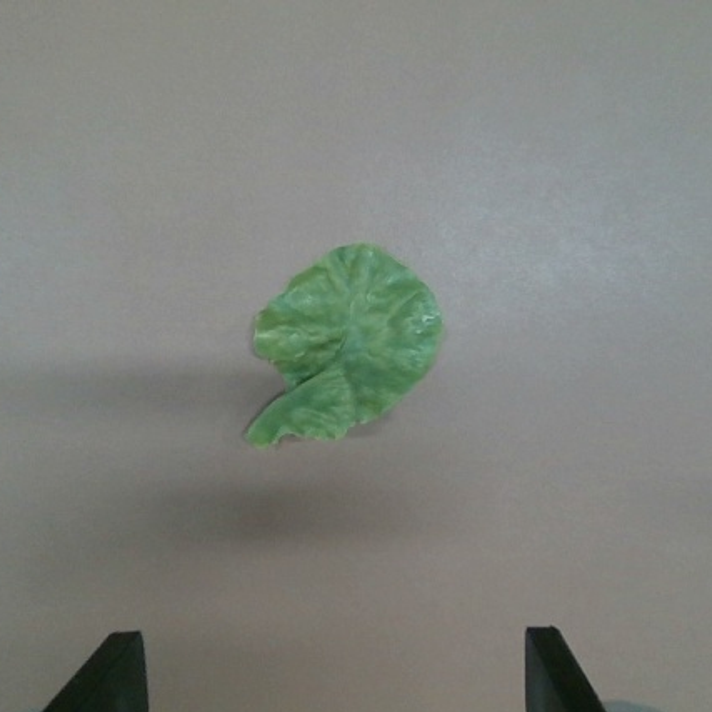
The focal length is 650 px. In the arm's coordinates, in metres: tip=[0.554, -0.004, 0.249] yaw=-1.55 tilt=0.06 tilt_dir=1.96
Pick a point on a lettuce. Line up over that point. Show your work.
Lettuce: at (345, 340)
Going straight down, the gripper lands at: (379, 442)
Gap right in the picture ≈ -0.020 m
Gap up in the picture ≈ 0.065 m
Picture right, in the arm's axes = (cos(yaw), sin(yaw)) = (cos(-1.55), sin(-1.55)) = (0.021, -1.000)
Picture up, in the arm's axes = (-sin(yaw), cos(yaw)) = (1.000, 0.021)
Move = gap right * picture right + gap up * picture up = -0.020 * (0.021, -1.000) + 0.065 * (1.000, 0.021) = (0.065, 0.021) m
Goal = tip + move = (0.554, -0.004) + (0.065, 0.021) = (0.619, 0.017) m
Length of the move = sqrt(0.065^2 + 0.021^2) = 0.068 m
Lined up already (within 0.02 m)? 0.068 >= 0.02, so no
